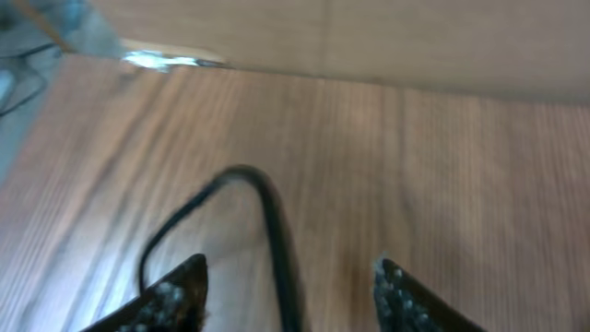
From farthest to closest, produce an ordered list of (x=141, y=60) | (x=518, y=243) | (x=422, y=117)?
(x=141, y=60), (x=422, y=117), (x=518, y=243)

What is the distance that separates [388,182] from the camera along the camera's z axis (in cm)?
18.3

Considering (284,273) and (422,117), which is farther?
(422,117)

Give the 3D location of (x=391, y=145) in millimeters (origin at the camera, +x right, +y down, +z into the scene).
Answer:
(61, -14, 191)

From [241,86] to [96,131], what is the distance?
0.347ft

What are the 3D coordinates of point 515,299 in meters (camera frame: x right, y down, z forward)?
(0.118, 0.071, 0.158)

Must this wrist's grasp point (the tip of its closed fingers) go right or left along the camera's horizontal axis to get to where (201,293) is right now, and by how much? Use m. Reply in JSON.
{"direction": "left", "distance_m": 0.027}

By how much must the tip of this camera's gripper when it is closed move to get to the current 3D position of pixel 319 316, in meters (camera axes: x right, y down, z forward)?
(0.014, 0.047, 0.066)

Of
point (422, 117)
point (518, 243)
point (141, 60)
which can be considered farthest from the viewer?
point (141, 60)

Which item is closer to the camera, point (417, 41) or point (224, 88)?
point (417, 41)

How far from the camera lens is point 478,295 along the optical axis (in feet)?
0.525

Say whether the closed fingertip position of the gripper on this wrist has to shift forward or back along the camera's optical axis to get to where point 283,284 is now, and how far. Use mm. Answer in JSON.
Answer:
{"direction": "forward", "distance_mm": 72}

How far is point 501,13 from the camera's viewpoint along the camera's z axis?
147 millimetres

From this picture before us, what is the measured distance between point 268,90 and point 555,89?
187 millimetres

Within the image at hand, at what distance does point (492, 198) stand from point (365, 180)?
0.247 ft

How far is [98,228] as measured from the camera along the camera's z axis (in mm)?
184

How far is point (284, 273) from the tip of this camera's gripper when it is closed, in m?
0.079

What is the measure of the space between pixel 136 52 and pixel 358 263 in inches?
8.35

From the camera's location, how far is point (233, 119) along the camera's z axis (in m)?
0.204

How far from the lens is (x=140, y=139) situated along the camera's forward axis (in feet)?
0.666

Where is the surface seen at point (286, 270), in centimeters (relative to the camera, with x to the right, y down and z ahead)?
(-0.6, 5.9, 16.9)

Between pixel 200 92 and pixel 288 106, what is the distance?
0.210 ft

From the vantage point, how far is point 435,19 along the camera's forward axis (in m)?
0.156

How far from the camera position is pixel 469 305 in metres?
0.159

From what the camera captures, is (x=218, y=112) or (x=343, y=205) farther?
(x=218, y=112)

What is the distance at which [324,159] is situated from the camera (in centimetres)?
19.1

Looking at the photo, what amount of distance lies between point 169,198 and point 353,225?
4.52 inches
